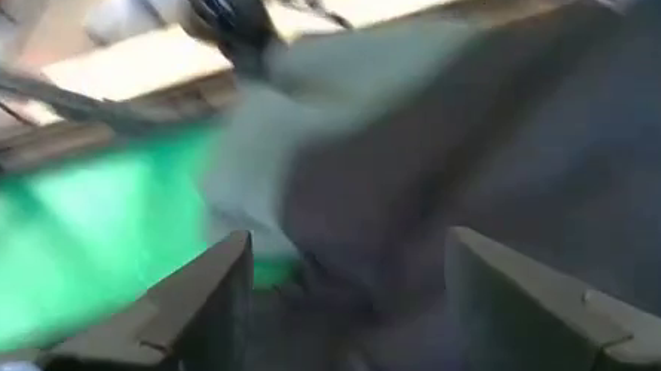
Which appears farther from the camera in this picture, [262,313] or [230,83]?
[230,83]

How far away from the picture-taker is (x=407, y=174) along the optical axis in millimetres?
292

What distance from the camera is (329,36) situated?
0.39m

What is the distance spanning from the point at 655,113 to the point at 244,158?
247 mm

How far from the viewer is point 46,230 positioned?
472 millimetres

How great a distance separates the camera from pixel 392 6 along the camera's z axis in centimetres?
51.2

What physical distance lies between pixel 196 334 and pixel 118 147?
0.50 metres

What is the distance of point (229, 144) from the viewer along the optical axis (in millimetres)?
354

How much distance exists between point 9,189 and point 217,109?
0.27 meters

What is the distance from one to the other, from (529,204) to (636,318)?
8.18 inches

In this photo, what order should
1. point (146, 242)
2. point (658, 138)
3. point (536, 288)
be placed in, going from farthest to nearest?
point (146, 242) > point (658, 138) > point (536, 288)

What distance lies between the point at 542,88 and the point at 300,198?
0.16 meters

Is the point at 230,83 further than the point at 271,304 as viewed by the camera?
Yes

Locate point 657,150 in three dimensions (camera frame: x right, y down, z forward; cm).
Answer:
(16.7, -1.8, 25.6)

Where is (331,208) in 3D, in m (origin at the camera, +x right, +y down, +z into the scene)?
(0.000, 0.014, 0.295)

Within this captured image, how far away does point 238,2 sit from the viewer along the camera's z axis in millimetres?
361

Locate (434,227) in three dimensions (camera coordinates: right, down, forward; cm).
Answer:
(5.8, 2.4, 27.8)

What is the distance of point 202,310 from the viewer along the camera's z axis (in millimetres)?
69

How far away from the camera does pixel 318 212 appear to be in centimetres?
29.7

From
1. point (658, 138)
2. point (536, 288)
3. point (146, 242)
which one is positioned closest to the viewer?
point (536, 288)

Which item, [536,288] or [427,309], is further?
[427,309]

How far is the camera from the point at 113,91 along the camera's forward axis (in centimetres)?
58.2

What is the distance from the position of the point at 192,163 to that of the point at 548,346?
17.07 inches
